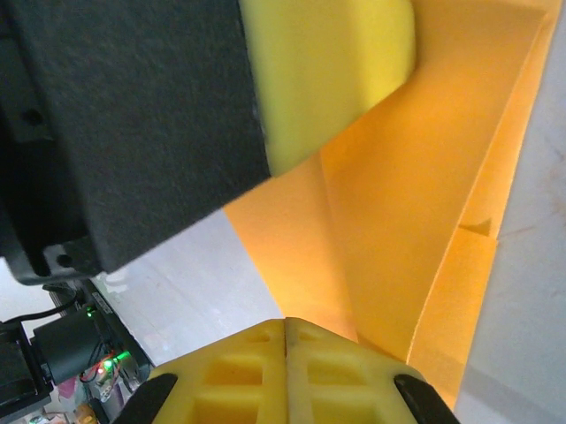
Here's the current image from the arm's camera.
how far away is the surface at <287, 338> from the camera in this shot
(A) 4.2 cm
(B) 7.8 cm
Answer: (B)
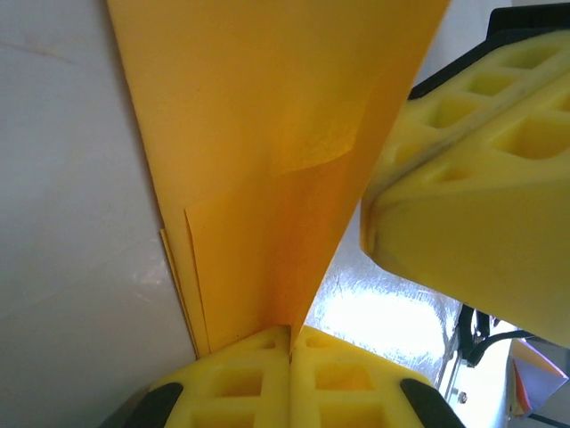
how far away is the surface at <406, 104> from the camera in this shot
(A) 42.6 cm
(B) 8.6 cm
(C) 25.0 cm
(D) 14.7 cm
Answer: (B)
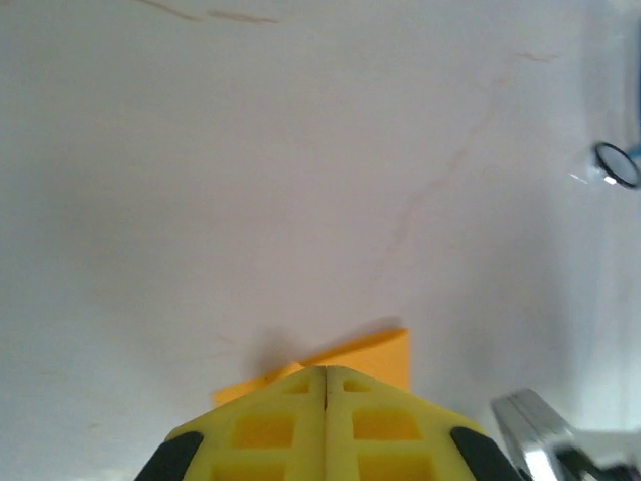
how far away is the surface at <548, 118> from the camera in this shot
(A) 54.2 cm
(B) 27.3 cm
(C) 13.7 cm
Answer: (B)
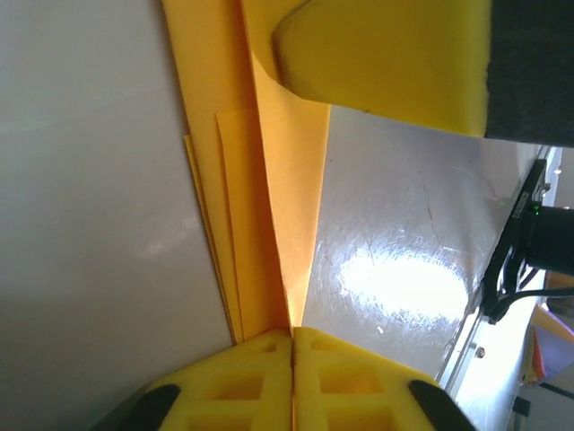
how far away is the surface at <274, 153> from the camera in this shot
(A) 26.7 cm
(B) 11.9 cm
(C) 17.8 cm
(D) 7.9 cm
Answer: (D)
